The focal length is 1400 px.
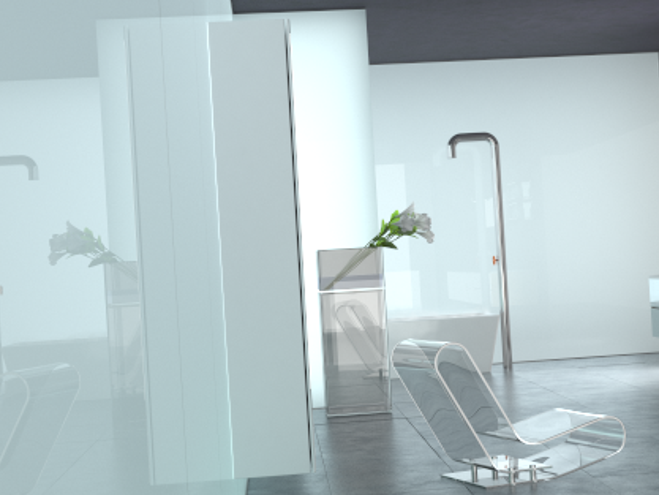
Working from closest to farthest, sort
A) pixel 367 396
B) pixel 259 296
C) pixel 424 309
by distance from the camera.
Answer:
pixel 259 296
pixel 367 396
pixel 424 309

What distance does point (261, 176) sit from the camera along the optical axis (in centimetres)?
685

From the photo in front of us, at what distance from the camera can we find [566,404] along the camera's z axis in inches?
484

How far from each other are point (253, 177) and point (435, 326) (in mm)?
9406

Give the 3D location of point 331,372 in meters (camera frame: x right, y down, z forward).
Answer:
(0.02, 1.11, 12.54)

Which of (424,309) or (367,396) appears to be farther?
(424,309)

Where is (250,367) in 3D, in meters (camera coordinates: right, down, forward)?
(-0.38, 0.58, 6.84)

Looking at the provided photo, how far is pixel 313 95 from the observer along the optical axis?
526 inches

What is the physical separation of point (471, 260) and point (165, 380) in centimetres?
1429

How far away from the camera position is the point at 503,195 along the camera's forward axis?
17.3 metres

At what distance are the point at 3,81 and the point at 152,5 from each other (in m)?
2.05

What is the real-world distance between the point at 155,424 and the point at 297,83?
10691 millimetres

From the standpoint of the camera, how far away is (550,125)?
17.3 metres

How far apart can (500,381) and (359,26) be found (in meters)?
4.12

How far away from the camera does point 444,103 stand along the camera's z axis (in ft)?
56.6

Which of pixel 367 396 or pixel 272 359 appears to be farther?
pixel 367 396

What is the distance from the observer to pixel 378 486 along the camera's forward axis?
8520mm

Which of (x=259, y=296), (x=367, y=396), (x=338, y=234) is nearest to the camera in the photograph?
(x=259, y=296)

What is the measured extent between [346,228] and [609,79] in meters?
5.54

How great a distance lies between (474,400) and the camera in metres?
8.43

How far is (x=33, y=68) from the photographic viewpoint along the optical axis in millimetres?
1592

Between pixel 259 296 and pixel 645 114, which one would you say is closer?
pixel 259 296

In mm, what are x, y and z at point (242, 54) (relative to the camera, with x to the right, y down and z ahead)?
(-419, -937, 6854)
